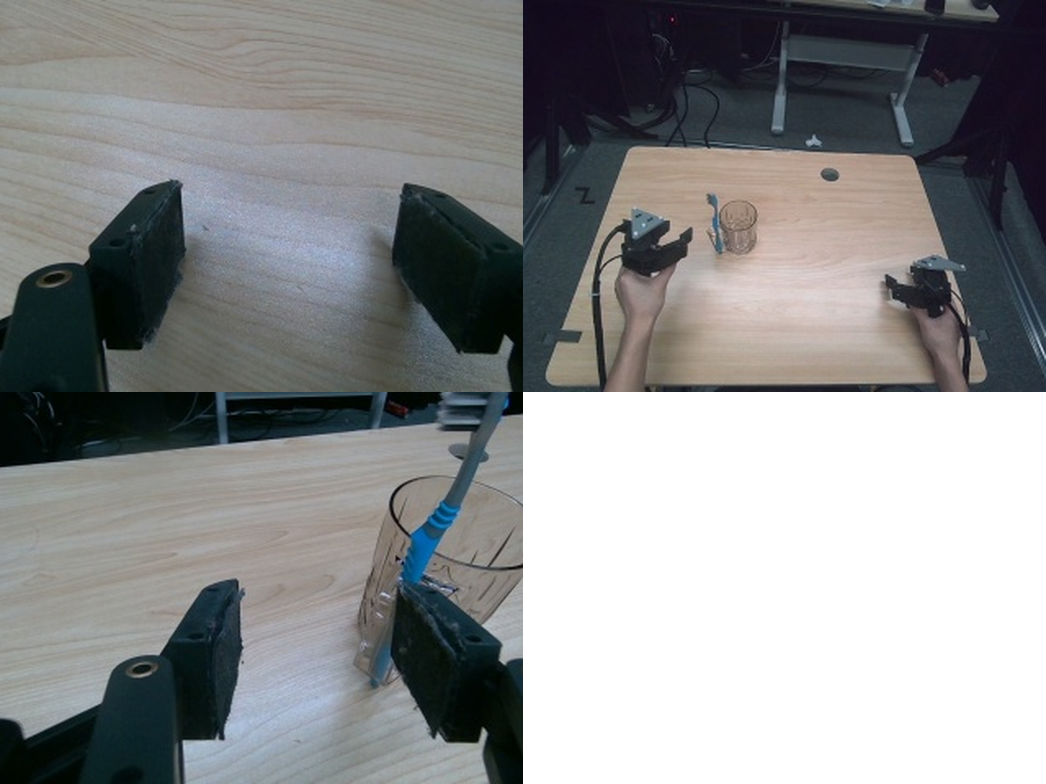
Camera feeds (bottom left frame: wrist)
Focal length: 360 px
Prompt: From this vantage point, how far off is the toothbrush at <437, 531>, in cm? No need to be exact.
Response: The camera is separated from the toothbrush at <437, 531> by 14 centimeters.

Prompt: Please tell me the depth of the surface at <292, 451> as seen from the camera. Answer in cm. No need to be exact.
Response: The estimated depth of the surface at <292, 451> from the camera is 42 centimeters.

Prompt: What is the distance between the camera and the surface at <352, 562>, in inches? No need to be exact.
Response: From where the picture was taken, the surface at <352, 562> is about 12 inches away.

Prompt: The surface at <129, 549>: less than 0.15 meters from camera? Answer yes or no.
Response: No.

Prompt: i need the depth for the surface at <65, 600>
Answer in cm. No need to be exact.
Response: The range from the camera to the surface at <65, 600> is 27 centimeters.

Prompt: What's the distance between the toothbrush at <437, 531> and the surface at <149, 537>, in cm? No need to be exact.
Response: The vector from the toothbrush at <437, 531> to the surface at <149, 537> has a length of 24 centimeters.

